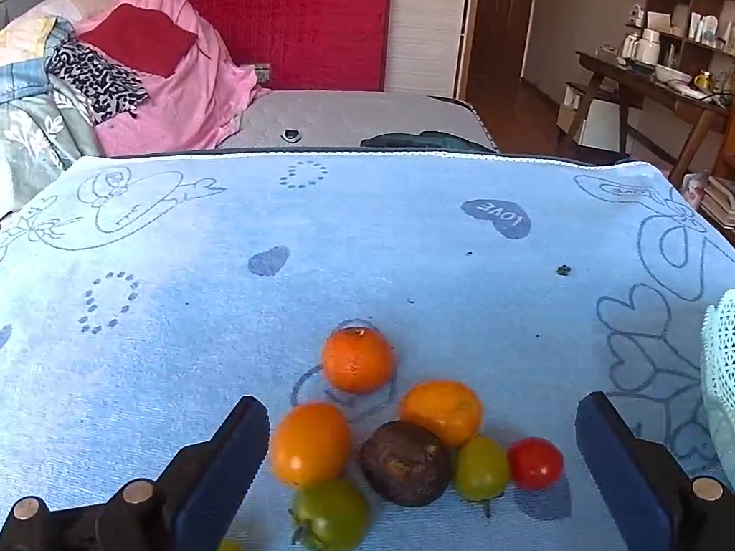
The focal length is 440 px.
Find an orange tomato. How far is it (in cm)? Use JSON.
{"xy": [440, 406], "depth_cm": 19.7}
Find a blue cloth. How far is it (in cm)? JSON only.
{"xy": [149, 293], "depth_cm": 27.4}
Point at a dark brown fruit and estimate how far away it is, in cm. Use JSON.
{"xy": [404, 461], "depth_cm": 18.0}
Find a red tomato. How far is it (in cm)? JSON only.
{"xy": [536, 461], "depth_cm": 18.8}
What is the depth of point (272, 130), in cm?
155.5
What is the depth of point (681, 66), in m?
1.771
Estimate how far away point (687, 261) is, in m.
0.379
